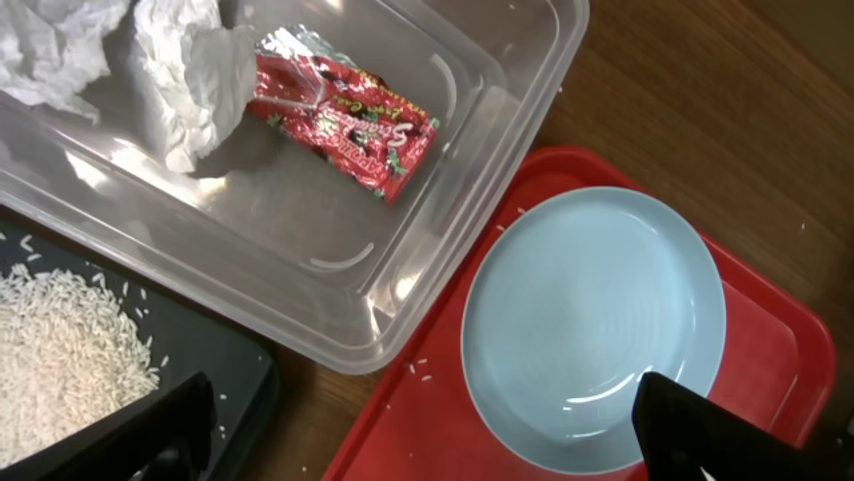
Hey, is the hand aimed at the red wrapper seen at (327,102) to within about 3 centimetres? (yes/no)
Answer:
no
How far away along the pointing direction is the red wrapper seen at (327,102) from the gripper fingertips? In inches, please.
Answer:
6.8 inches forward.
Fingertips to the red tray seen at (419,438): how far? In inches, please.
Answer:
It's 8.0 inches.
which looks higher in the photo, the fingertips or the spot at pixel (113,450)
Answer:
In the photo, the fingertips appear higher than the spot at pixel (113,450).
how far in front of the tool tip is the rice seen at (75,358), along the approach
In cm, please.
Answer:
11.4 centimetres in the pointing direction.
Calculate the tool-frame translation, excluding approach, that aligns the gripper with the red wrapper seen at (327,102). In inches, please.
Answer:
To center the red wrapper seen at (327,102) on the tool axis, the gripper moves 2.1 inches left and 1.5 inches up.
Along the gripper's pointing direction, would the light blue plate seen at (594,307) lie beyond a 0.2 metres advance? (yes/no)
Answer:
no
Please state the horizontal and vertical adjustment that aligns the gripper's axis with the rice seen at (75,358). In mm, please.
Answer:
The in-plane displacement from the gripper axis to the rice seen at (75,358) amounts to 196 millimetres left and 91 millimetres down.
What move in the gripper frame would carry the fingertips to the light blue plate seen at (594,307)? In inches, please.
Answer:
Move the gripper 4.5 inches right, 3.8 inches down and 6.8 inches forward.
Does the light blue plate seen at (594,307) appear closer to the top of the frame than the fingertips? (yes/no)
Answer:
Yes.
